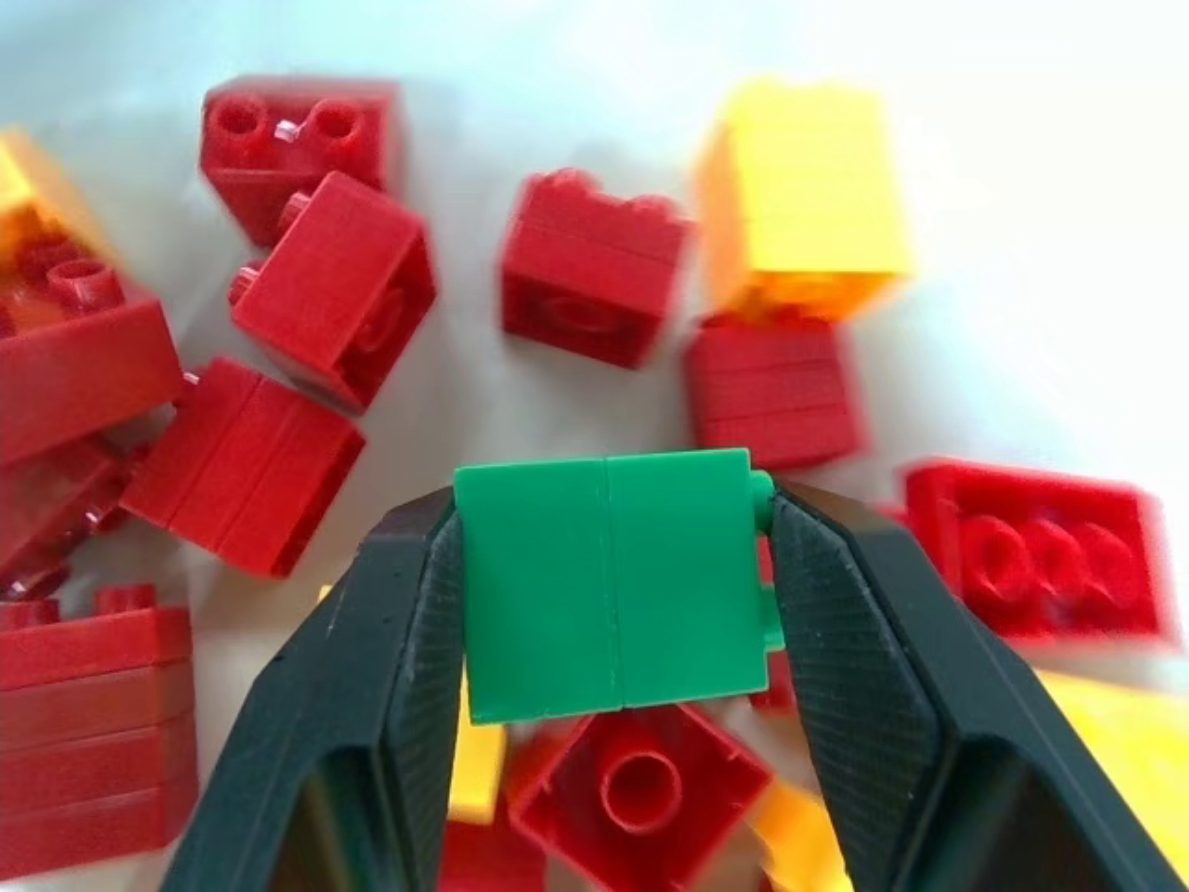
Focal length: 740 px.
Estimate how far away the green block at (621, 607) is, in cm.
9.4
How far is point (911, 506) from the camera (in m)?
0.14
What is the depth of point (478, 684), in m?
0.09
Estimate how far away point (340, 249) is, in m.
0.12
